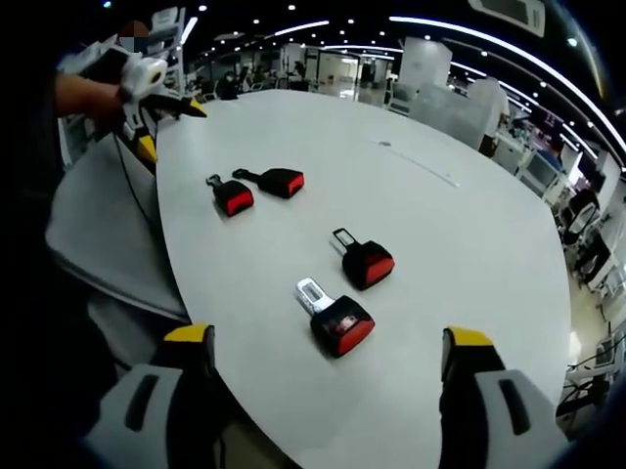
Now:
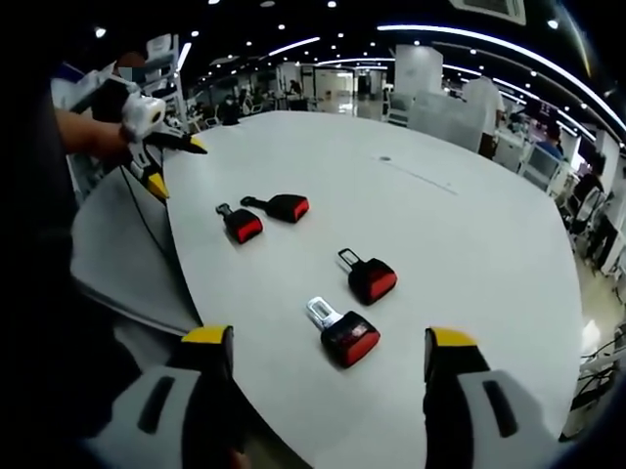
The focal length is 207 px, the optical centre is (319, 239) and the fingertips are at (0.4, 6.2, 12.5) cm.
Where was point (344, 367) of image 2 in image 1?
[335, 357]
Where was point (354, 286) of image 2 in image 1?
[348, 269]
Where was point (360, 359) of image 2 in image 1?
[352, 348]
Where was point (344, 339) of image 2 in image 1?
[337, 326]
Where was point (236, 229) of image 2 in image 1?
[225, 200]
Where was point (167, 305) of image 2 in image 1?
[147, 280]
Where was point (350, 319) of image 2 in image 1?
[343, 304]
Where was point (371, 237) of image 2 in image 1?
[367, 219]
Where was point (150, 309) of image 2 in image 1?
[128, 284]
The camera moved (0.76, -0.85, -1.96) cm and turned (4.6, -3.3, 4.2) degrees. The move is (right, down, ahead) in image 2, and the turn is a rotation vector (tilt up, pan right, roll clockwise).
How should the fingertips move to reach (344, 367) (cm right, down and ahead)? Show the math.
Match in image 1: (335, 357)
Lens distortion: too large to triangulate
Depth by eye ~ 18.7 cm
Right of the camera ~ 2.7 cm
Down from the camera ~ 13.6 cm
Offset = (right, down, depth) - fingertips = (2.7, 13.6, 18.7) - (0.4, 6.2, 12.5) = (2.3, 7.4, 6.2) cm
Between the fingers? no
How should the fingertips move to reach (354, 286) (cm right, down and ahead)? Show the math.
Match in image 1: (348, 269)
Lens distortion: too large to triangulate
Depth by eye ~ 25.1 cm
Right of the camera ~ 4.4 cm
Down from the camera ~ 5.9 cm
Offset = (right, down, depth) - fingertips = (4.4, 5.9, 25.1) - (0.4, 6.2, 12.5) = (4.0, -0.3, 12.6) cm
Between the fingers? no
